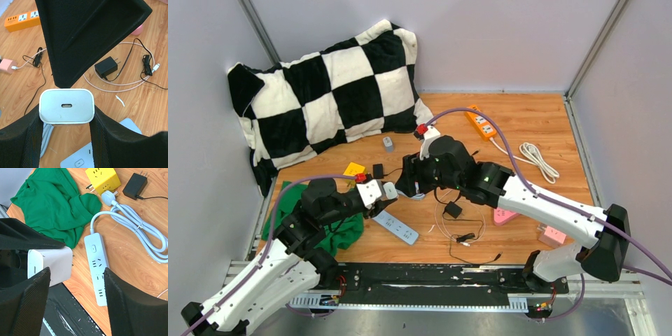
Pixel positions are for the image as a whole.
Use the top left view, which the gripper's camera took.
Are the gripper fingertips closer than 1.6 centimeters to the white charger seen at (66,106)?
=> no
